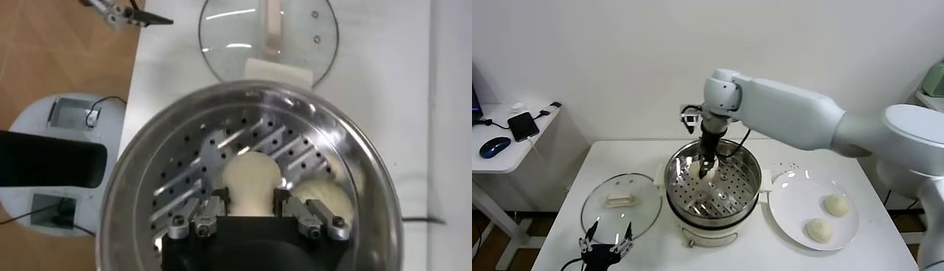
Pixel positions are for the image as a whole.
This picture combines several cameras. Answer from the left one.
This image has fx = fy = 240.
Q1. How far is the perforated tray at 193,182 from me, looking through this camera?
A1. Roughly 30.5 cm.

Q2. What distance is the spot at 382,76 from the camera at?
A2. 47.9 cm.

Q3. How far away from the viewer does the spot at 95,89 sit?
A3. Maybe 119.4 cm.

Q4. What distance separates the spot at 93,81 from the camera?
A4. Roughly 119.9 cm.

